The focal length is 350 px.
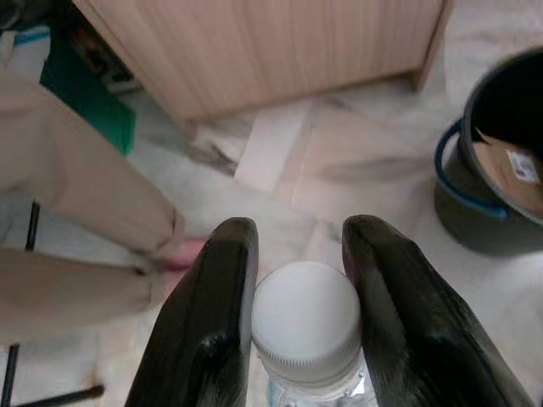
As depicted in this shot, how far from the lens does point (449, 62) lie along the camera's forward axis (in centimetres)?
84.8

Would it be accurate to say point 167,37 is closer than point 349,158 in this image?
Yes

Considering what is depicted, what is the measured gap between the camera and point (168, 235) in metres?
0.642

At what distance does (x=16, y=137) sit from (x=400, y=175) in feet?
2.346

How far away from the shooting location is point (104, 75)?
967 millimetres

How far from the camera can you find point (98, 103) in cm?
84.3

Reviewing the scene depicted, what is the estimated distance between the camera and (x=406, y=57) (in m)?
0.715

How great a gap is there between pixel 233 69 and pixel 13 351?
662 mm

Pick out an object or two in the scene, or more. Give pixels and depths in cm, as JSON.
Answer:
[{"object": "bottle", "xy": [306, 326], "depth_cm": 7.8}]

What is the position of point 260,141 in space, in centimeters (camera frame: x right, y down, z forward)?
(-2.5, -15.6, 85.8)

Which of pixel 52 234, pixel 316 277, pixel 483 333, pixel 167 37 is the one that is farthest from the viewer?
pixel 52 234

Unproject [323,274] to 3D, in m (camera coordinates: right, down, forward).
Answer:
(0.014, 0.018, 0.088)

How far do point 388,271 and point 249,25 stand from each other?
0.604 m

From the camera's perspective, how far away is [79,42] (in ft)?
2.900

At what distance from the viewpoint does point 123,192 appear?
503 millimetres

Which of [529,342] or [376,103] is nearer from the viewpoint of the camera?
[529,342]

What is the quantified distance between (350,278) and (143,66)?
0.661 metres

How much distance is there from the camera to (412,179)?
2.582ft
